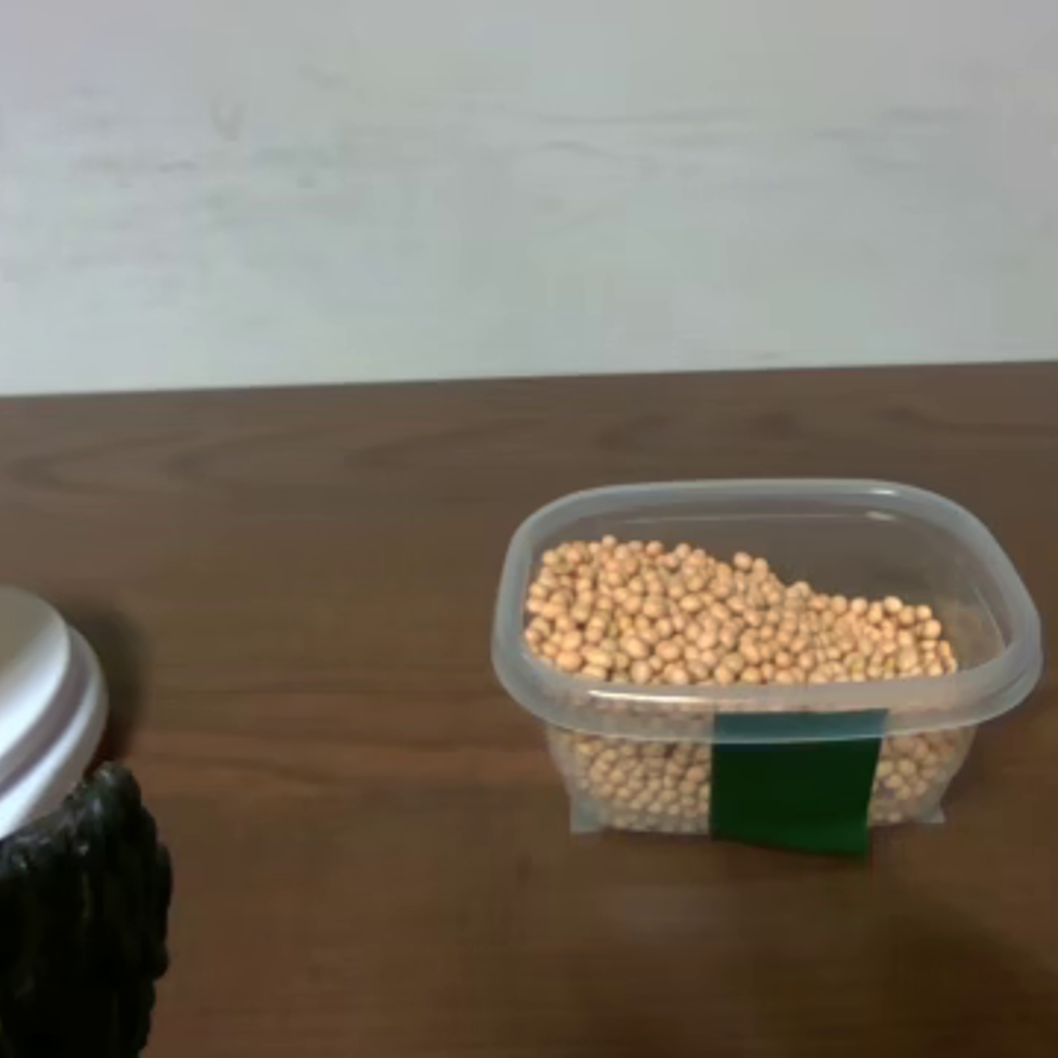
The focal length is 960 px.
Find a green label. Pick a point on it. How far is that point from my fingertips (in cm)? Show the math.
Where the fingertips would meet: at (615, 874), depth ~ 9.5 cm
Green label: at (792, 777), depth ~ 26.5 cm
Forward = object depth - fingertip depth = 26.5 - 9.5 = 17.0 cm
Right of the fingertips ~ 4.9 cm
Down from the fingertips ~ 3.6 cm
Straight-line distance = sqrt(forward**2 + right**2 + down**2) = sqrt(17.0**2 + 4.9**2 + 3.6**2) = 18.1 cm
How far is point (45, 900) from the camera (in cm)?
7.9
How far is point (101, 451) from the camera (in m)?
0.552
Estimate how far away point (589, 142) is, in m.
0.530
